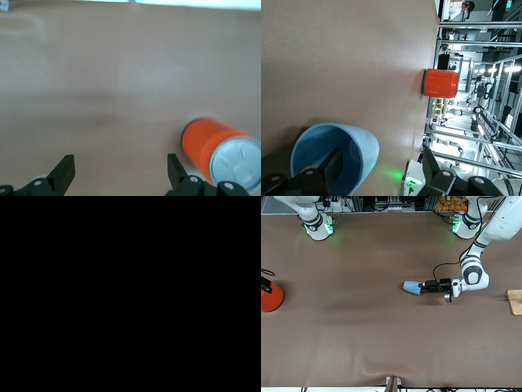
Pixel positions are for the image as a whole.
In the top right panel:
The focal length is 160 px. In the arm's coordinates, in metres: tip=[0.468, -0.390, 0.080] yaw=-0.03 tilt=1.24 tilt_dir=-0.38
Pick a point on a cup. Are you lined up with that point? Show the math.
Cup: at (359, 142)
Spot straight below the gripper: (369, 156)
Offset right in the picture ≈ -0.010 m
Offset up in the picture ≈ 0.024 m
Picture right, in the arm's axes = (cos(yaw), sin(yaw)) = (cos(-0.03), sin(-0.03)) = (1.000, -0.030)
Picture up, in the arm's axes = (-sin(yaw), cos(yaw)) = (0.030, 1.000)
Move = offset right × picture right + offset up × picture up = -0.010 × (1.000, -0.030) + 0.024 × (0.030, 1.000) = (-0.009, 0.024) m
Target = tip + move = (0.468, -0.390) + (-0.009, 0.024) = (0.459, -0.366) m
Length of the move = √((-0.009)² + 0.024²) = 0.026 m
Lined up (within 0.02 m)? 0.026 ≥ 0.02, so no
